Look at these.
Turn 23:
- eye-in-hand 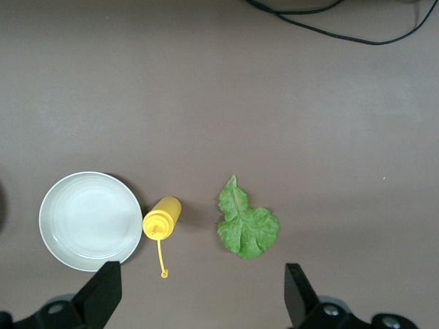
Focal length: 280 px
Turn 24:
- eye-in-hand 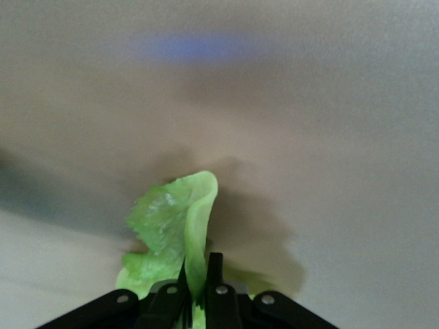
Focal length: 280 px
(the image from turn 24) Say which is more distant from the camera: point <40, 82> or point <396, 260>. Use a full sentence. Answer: Of the two, point <40, 82> and point <396, 260>, the farther is point <396, 260>.
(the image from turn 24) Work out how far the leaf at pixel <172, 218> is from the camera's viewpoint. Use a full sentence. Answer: As far as I can tell, the leaf at pixel <172, 218> is 5.7 inches from the camera.
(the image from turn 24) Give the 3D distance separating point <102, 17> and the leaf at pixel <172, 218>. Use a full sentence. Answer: The estimated distance from the leaf at pixel <172, 218> to point <102, 17> is 3.7 inches.
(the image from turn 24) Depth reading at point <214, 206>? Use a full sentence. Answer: The distance from the camera to point <214, 206> comes out to 5.8 inches.
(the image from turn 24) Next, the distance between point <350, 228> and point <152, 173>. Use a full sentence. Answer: The segment joining point <350, 228> and point <152, 173> has a length of 4.2 inches.
